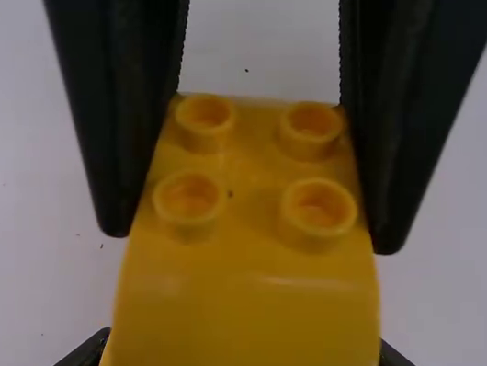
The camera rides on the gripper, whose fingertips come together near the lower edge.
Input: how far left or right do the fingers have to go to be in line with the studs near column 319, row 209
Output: It's 0.5 in right.
